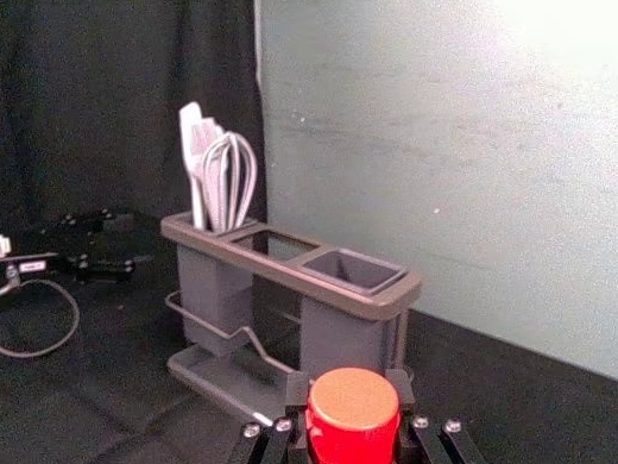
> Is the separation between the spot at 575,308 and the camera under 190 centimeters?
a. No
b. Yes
b
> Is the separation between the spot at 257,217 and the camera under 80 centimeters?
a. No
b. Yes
a
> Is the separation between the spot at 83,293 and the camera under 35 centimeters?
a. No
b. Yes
a
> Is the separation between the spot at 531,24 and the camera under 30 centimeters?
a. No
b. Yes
a
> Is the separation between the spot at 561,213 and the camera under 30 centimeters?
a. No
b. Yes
a
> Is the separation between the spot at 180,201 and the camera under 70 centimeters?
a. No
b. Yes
a
